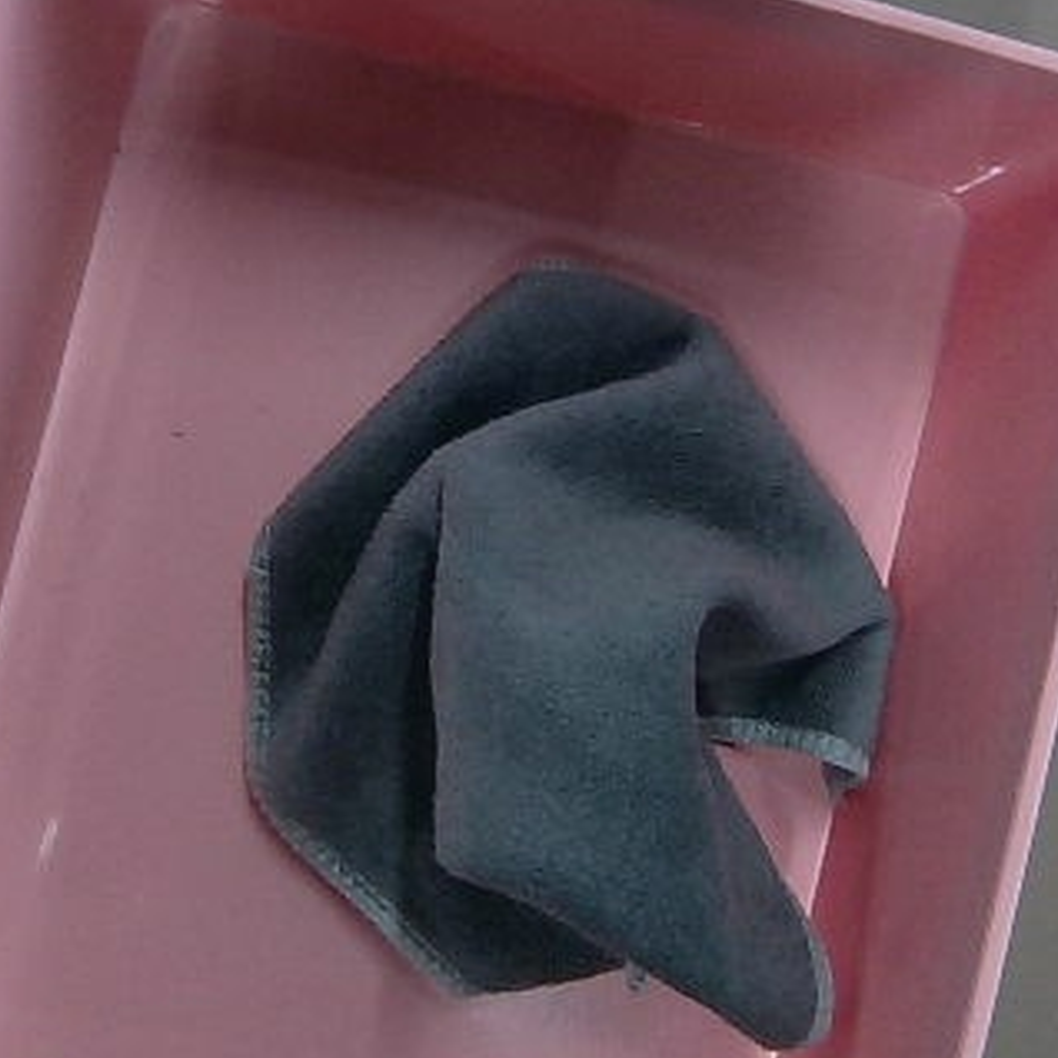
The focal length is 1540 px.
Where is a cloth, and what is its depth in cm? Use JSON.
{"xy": [567, 567], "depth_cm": 35.4}
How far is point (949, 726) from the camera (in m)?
0.347
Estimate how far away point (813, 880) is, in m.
0.401
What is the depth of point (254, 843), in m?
0.397
